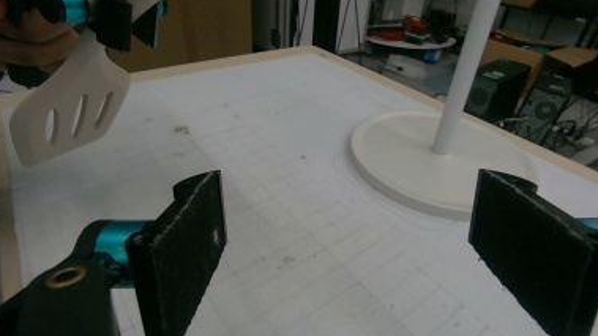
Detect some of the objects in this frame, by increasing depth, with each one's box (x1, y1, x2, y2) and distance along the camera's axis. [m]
1. white round base stand: [350, 112, 538, 221]; 0.382 m
2. black speaker: [514, 73, 571, 144]; 1.442 m
3. black speaker: [464, 58, 530, 123]; 1.496 m

